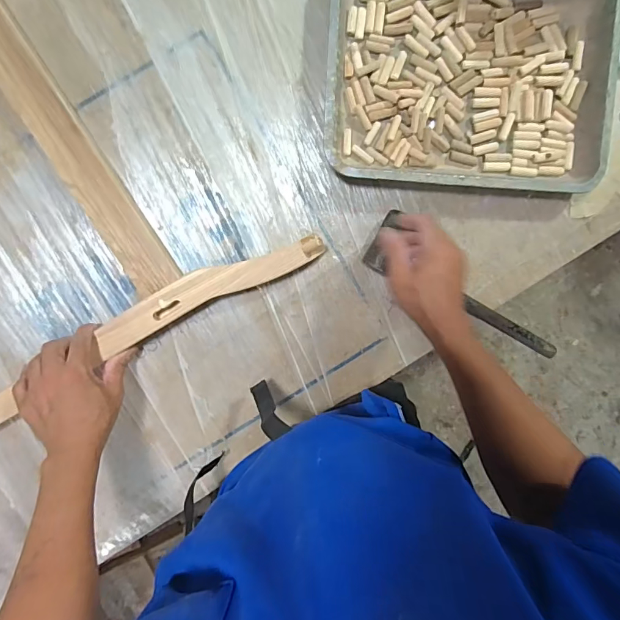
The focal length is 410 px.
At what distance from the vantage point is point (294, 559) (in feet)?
0.870

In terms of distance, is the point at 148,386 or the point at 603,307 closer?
the point at 148,386

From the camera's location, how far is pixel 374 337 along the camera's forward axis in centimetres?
60.7

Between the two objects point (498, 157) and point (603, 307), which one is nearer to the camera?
point (498, 157)

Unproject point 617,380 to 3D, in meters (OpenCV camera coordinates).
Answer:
(1.098, 0.247, 1.437)

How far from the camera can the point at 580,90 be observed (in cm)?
55.1

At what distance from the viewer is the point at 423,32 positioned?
536 millimetres

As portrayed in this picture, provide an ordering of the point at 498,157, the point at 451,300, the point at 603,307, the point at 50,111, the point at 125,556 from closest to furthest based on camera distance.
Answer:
the point at 451,300
the point at 50,111
the point at 498,157
the point at 125,556
the point at 603,307

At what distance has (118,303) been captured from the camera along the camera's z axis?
577 mm

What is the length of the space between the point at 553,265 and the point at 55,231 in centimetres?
71.0

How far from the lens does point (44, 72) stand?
1.673 ft

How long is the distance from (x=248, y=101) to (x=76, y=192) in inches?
9.90

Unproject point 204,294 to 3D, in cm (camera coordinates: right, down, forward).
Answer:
(-13.7, -2.2, 54.2)

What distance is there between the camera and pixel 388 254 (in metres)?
0.496

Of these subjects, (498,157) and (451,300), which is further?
(498,157)

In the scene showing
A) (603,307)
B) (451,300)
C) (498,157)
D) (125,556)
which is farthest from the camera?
(603,307)

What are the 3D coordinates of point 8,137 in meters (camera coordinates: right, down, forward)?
(-0.387, -0.225, 0.533)

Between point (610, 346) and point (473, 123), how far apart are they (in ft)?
4.141

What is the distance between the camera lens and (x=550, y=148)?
563mm

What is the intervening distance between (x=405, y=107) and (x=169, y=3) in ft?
1.101

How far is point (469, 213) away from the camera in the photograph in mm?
579

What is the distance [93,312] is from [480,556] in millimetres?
543

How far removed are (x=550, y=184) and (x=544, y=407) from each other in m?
1.161
